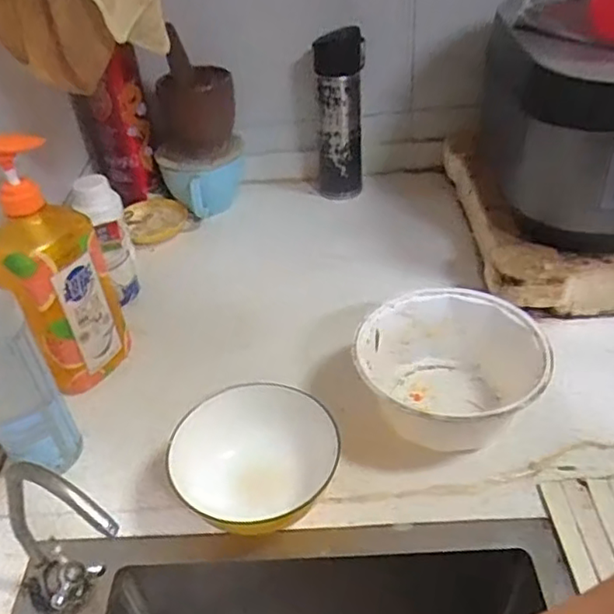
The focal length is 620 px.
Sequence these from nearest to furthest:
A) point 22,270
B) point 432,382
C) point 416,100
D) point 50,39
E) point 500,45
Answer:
point 50,39 → point 22,270 → point 432,382 → point 500,45 → point 416,100

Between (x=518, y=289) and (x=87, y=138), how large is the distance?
0.624 meters

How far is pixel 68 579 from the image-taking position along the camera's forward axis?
0.439 m

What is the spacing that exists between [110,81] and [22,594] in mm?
618

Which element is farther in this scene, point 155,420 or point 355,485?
point 155,420

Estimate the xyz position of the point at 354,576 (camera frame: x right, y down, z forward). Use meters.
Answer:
(0.038, 0.216, 0.491)

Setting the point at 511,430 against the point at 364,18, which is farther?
the point at 364,18

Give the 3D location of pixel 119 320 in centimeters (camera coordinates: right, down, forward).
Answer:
(-20.2, 1.5, 66.0)

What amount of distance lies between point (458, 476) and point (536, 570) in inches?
3.65

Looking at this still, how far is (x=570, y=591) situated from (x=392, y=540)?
0.135 meters

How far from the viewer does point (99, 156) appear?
0.896 m

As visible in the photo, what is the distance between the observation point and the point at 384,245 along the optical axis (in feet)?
2.677

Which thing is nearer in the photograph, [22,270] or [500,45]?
[22,270]

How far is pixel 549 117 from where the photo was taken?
59.9 cm

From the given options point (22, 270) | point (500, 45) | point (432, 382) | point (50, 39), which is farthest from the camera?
point (500, 45)

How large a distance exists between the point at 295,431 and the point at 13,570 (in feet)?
0.845

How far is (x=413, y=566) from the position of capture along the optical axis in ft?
1.595

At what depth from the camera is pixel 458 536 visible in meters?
0.494

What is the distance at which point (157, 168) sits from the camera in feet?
2.893

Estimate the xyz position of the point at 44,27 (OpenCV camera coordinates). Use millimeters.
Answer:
(-209, -222, 491)

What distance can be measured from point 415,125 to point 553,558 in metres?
0.671

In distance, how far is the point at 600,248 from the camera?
0.674 metres

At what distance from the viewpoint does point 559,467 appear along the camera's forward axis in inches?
21.04
